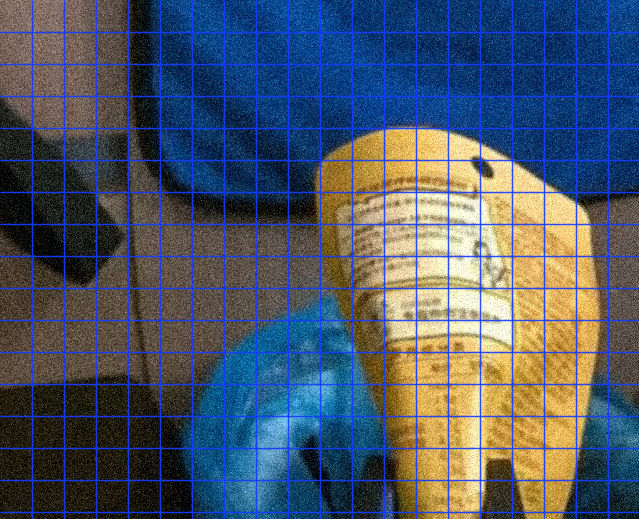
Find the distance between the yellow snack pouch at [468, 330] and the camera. The camera is 11 centimetres from the yellow snack pouch at [468, 330].
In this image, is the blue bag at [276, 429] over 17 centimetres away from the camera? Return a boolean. True
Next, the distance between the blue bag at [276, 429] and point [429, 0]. 20 centimetres or so.
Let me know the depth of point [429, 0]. About 23 centimetres.
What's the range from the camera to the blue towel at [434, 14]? 24 centimetres or so.
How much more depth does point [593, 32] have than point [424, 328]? Around 15 centimetres deeper.
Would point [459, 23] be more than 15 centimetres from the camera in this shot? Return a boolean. True
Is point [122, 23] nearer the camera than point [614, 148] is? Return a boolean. True
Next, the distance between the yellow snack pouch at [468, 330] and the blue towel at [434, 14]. approx 17 centimetres
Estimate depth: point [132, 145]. It's 25 centimetres away.
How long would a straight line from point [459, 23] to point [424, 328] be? Just about 18 centimetres.
